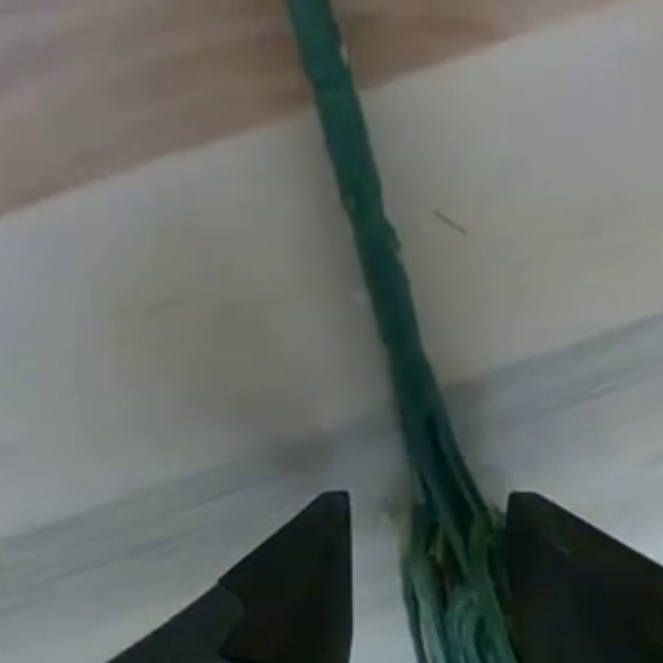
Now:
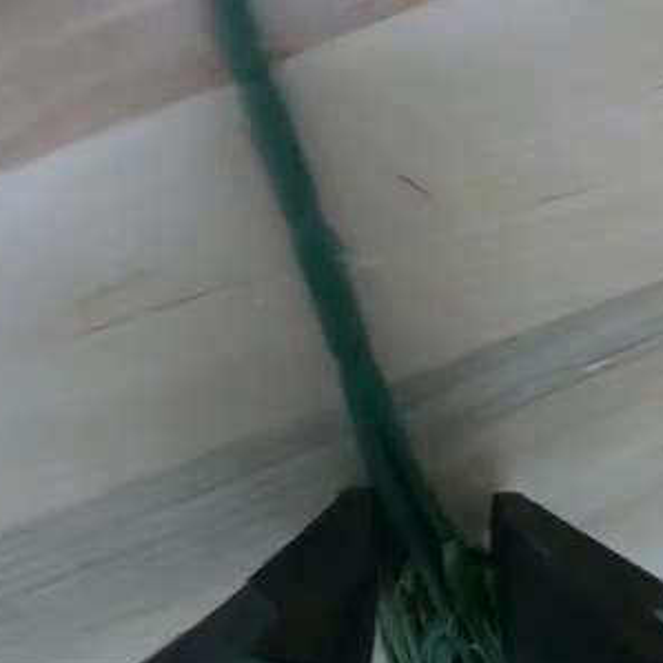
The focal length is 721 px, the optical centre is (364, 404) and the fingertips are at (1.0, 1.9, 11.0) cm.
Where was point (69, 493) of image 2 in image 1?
[114, 489]
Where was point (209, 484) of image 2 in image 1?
[250, 480]
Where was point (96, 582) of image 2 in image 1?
[131, 566]
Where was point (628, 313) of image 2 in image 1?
[637, 338]
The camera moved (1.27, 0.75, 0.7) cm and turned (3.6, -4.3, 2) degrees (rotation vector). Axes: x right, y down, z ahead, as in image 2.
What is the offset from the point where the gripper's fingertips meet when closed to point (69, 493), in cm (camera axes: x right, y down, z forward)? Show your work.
In image 1: (114, 489)
Lens distortion: small
Corrected for the turn = (114, 489) rotated by (-3.6, 4.3, -2) degrees = (175, 541)
Disparity in x = 175 - 69 = 106 px
Pixels from centre = 175 - 364 = -189 px
Depth = (focal length × move right - pixels from centre × move ahead) / disparity = (721 × 1.27 - (-189) × 0.7) / 106 = (915.67 - (-132.3)) / 106 = 1047.97 / 106 = 9.9 cm
Right of the camera = (x - centre x) × depth / focal length = (69 - 364) × 9.9 / 721 = -4.1 cm
Down from the camera = (y - centre y) × depth / focal length = (493 - 404) × 9.9 / 721 = 1.2 cm
From the fingertips = (right, down, depth) - fingertips = (-4.1, 1.2, 9.9) - (1.0, 1.9, 11.0) = (-5.1, -0.7, -1.1) cm
If I closed now, would that point be between the fingertips? no
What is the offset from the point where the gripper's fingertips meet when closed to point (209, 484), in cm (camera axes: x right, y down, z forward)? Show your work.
In image 1: (250, 480)
Lens distortion: small
Corrected for the turn = (250, 480) rotated by (-3.6, 4.3, -2) degrees = (308, 528)
Disparity in x = 308 - 209 = 99 px
Pixels from centre = 308 - 364 = -56 px
Depth = (focal length × move right - pixels from centre × move ahead) / disparity = (721 × 1.27 - (-56) × 0.7) / 99 = (915.67 - (-39.2)) / 99 = 954.87 / 99 = 9.6 cm
Right of the camera = (x - centre x) × depth / focal length = (209 - 364) × 9.6 / 721 = -2.1 cm
Down from the camera = (y - centre y) × depth / focal length = (484 - 404) × 9.6 / 721 = 1.1 cm
From the fingertips = (right, down, depth) - fingertips = (-2.1, 1.1, 9.6) - (1.0, 1.9, 11.0) = (-3.1, -0.8, -1.4) cm
If I closed now, would that point be between the fingertips? maybe
